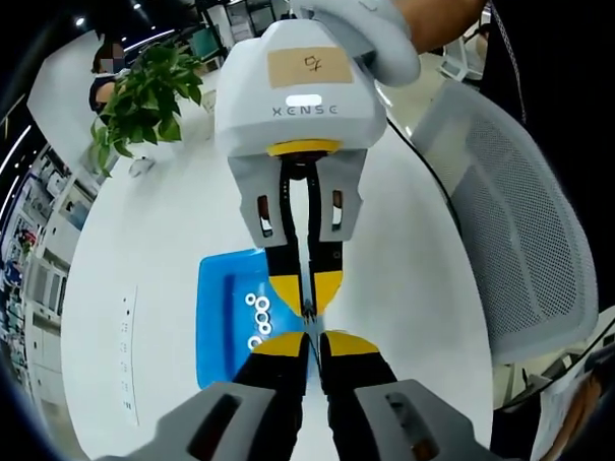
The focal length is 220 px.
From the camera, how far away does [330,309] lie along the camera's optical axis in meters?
0.247

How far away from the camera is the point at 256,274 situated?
284 mm

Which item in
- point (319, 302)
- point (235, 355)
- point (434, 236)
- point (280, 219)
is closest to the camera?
point (280, 219)

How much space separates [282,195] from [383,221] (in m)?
0.201

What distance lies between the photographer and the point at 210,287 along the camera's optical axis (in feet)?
0.832

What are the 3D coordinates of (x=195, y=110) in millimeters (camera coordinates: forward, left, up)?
(705, 468, 502)

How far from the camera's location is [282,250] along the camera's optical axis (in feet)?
0.473

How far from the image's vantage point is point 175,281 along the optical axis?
30.7 cm

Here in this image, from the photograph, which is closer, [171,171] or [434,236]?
[434,236]

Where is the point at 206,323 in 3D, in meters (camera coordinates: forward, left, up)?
(0.224, 0.123, -0.112)

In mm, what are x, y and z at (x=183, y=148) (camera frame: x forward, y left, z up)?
(534, 373, 246)

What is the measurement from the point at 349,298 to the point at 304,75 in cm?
24.2

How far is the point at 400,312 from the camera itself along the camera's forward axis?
0.227 meters

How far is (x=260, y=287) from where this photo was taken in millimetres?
274

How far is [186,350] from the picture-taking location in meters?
0.244

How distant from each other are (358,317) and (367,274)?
0.183ft

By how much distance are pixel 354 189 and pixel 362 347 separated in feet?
0.309

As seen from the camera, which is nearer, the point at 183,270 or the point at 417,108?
the point at 183,270

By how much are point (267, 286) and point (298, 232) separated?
3.57 inches

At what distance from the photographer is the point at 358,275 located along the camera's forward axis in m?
0.262

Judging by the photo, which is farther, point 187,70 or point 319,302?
point 187,70

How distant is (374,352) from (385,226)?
0.235 metres

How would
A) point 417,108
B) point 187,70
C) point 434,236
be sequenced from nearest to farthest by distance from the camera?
1. point 434,236
2. point 187,70
3. point 417,108
